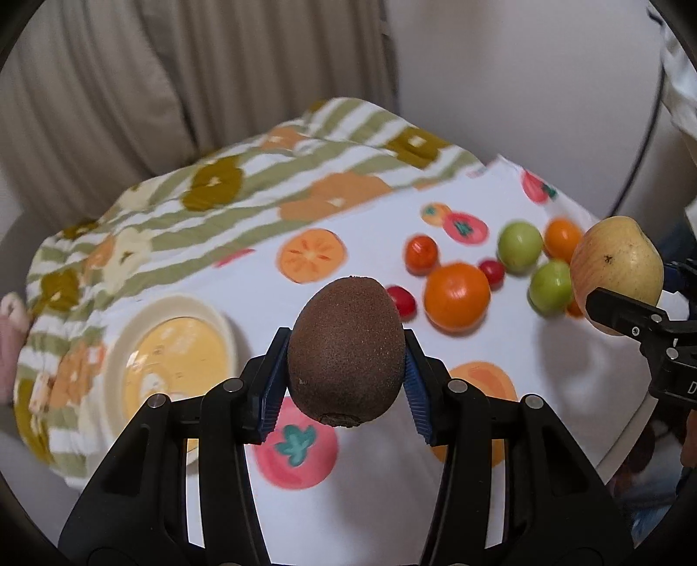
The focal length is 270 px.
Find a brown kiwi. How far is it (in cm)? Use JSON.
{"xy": [347, 345], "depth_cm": 8.8}
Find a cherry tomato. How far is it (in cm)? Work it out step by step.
Location: (403, 299)
Opposite edges: (396, 285), (412, 317)
Span in the image = sqrt((412 - 396)**2 + (317 - 285)**2) = 36 px
Physical span ~ 3.3 cm
Depth = focal length * physical span / span in the image = 270 * 3.3 / 36 = 24.8 cm
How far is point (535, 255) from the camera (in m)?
0.228
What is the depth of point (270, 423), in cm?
7.1
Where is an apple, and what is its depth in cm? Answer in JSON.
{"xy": [519, 250], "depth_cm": 23.1}
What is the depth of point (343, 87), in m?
1.141
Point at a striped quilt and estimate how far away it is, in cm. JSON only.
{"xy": [332, 160], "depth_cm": 75.3}
